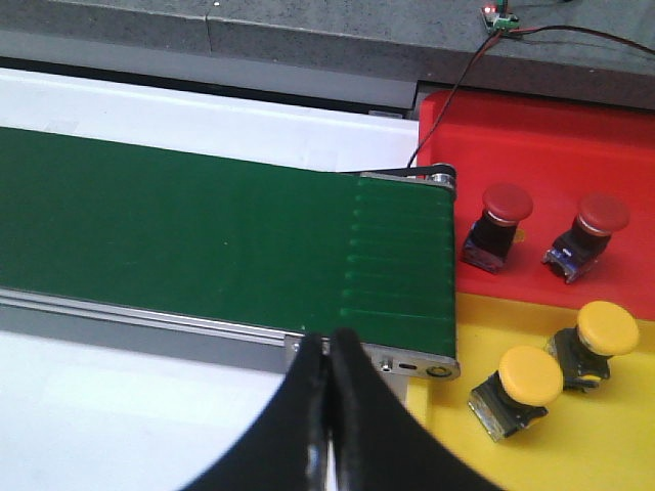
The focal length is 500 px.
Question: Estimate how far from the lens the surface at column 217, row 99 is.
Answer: Estimated at 58.5 cm.

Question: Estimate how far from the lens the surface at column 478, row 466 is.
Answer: Estimated at 34.6 cm.

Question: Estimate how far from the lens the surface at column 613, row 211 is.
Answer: Estimated at 39.1 cm.

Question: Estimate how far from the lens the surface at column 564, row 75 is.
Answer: Estimated at 49.2 cm.

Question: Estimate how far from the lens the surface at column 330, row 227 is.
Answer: Estimated at 38.5 cm.

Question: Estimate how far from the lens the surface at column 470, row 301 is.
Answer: Estimated at 40.2 cm.

